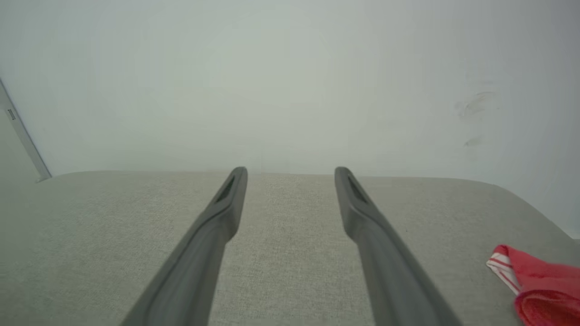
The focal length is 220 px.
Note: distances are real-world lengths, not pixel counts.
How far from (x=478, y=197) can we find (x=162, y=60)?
77.1 centimetres

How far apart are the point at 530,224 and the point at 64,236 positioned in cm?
70.0

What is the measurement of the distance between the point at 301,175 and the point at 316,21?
1.144ft

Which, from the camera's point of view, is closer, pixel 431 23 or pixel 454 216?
pixel 454 216

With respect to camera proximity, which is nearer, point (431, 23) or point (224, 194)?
point (224, 194)

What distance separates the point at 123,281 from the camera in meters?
0.246

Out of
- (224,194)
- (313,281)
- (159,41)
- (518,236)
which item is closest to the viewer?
(224,194)

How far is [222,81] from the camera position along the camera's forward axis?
0.581m

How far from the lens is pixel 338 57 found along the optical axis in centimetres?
51.7

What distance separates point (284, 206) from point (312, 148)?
0.291 m

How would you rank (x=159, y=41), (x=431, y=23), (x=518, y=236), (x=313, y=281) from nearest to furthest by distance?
(x=313, y=281) → (x=518, y=236) → (x=431, y=23) → (x=159, y=41)

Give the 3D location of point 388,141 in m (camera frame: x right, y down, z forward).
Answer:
(0.262, -0.048, 0.579)

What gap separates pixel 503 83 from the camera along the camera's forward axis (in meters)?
0.483

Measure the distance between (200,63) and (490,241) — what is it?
676mm

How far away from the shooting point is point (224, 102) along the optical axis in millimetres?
603

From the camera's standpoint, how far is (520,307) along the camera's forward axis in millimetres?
185

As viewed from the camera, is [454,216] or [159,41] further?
[159,41]

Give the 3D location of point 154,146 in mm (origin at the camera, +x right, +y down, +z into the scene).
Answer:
(-425, -42, 698)

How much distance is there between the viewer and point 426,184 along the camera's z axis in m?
0.414

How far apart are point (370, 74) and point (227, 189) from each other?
0.528m

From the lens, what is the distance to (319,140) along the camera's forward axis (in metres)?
0.606

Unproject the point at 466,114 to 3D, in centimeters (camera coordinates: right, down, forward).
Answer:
(43.2, -11.1, 52.2)

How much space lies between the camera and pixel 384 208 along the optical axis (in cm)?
34.6
